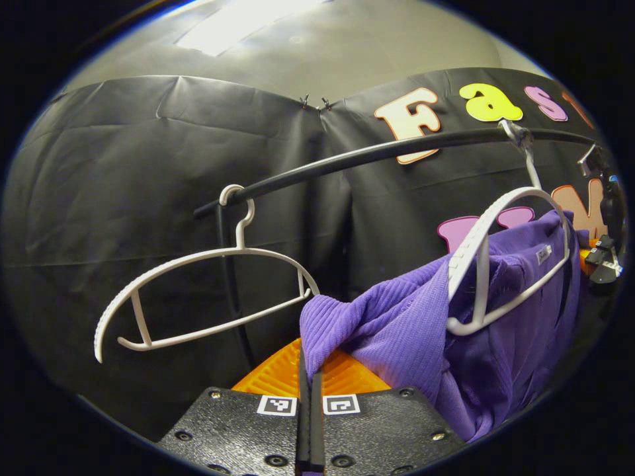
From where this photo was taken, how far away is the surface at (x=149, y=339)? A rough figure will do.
Depth: 0.11 m.
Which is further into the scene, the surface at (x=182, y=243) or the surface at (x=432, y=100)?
The surface at (x=432, y=100) is further.
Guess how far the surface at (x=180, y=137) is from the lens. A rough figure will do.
Roughly 0.38 m from the viewpoint.
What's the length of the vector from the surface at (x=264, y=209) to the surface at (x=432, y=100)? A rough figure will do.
I get 0.74 m.
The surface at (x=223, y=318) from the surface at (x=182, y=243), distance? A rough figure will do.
About 0.18 m.
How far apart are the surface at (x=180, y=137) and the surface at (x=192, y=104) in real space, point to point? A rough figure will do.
approx 0.18 m
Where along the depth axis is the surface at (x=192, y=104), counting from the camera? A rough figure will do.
Around 0.42 m.
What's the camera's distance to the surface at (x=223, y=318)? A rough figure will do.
The camera is 0.36 m from the surface at (x=223, y=318).
